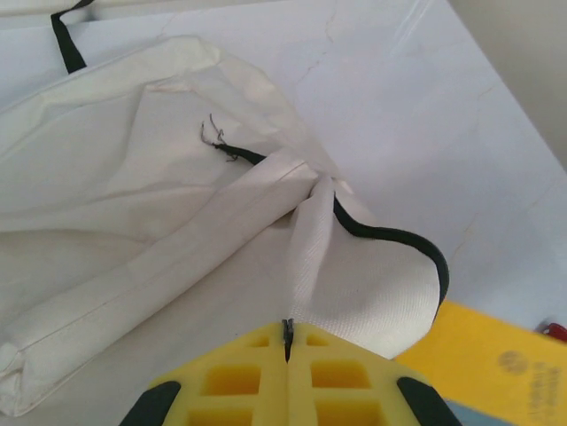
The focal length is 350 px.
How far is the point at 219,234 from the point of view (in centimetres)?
27.8

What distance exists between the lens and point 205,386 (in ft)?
0.207

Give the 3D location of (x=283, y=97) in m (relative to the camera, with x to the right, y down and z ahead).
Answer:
(-0.001, -0.131, 0.397)

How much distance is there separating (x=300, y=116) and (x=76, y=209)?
0.821ft

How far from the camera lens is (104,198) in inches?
11.65

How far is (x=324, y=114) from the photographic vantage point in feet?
1.372

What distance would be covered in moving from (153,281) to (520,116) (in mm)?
534

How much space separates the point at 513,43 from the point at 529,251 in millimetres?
335

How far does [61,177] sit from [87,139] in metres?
0.044

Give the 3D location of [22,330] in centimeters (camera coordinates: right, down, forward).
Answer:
(-16.8, 7.6, 22.2)

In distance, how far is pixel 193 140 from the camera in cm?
34.4

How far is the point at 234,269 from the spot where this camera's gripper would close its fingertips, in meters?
0.184

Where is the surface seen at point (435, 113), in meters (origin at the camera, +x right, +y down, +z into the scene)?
(0.202, -0.132, 0.461)

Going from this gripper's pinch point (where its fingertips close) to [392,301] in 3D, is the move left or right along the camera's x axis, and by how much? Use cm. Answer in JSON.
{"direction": "right", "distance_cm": 4.6}

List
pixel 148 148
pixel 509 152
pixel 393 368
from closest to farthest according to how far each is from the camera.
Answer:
pixel 393 368
pixel 148 148
pixel 509 152

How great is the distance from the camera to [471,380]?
0.518 ft

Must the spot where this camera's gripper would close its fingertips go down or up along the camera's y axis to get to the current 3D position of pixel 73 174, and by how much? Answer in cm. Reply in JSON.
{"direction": "up", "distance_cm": 6.8}

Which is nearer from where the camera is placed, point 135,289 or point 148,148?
point 135,289

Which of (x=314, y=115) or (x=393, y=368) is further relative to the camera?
(x=314, y=115)

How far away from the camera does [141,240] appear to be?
0.291 m

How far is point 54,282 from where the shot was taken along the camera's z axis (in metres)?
0.260

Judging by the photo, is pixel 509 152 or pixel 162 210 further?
pixel 509 152

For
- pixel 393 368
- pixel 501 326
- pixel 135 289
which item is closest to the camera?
pixel 393 368

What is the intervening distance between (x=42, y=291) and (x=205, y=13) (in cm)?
36.4

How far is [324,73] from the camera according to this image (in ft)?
1.450

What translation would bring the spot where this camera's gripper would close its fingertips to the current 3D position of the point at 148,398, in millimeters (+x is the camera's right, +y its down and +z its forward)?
(-25, -3, -35)

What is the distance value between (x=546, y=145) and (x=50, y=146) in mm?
608
